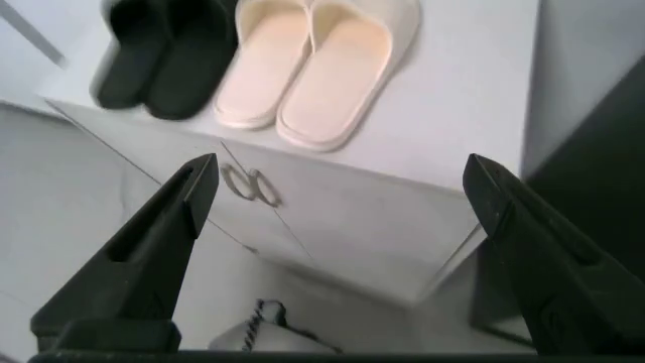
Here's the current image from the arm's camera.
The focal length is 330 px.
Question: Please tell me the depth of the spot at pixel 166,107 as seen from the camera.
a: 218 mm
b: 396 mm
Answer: b

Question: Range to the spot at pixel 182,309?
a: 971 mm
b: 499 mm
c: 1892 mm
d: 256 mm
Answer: a

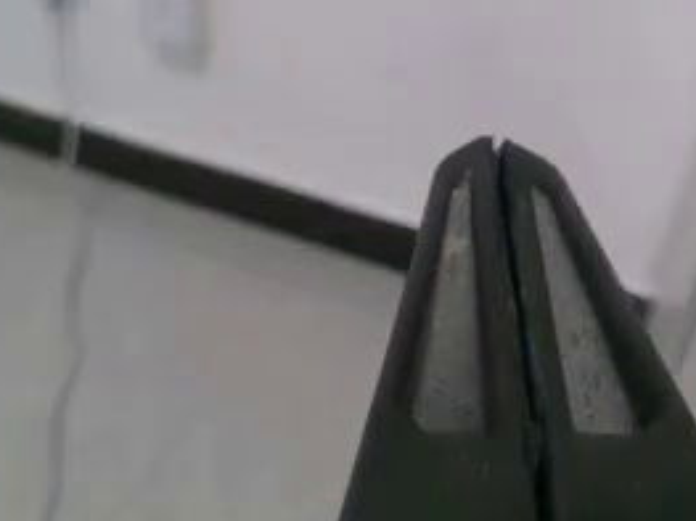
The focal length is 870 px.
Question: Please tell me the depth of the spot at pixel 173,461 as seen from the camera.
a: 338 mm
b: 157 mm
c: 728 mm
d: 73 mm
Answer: c

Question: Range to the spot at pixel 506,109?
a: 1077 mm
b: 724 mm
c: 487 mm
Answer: b

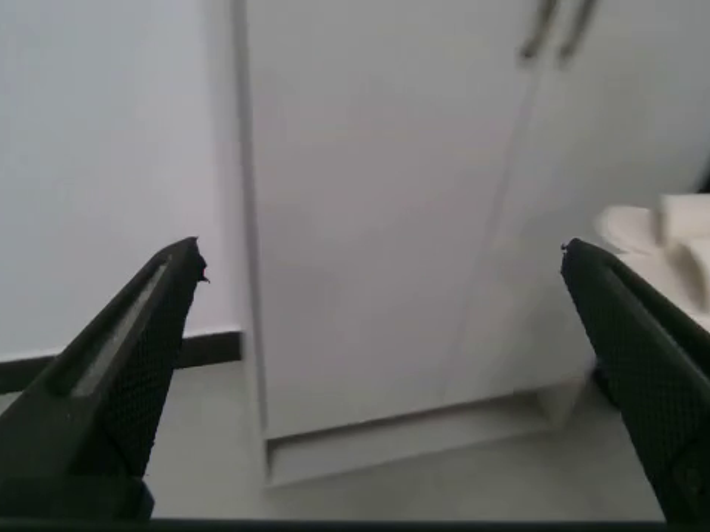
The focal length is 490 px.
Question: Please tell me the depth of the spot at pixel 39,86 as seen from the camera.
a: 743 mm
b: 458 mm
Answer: b

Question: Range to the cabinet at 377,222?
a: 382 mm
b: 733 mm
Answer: a

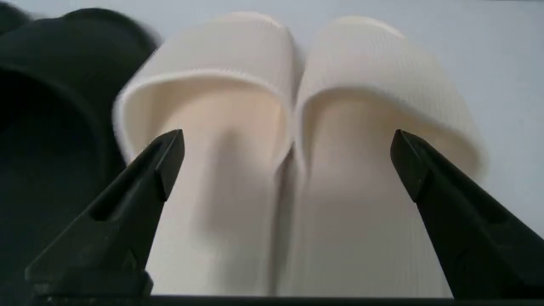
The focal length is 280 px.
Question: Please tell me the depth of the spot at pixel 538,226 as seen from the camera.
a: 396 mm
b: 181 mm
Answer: b

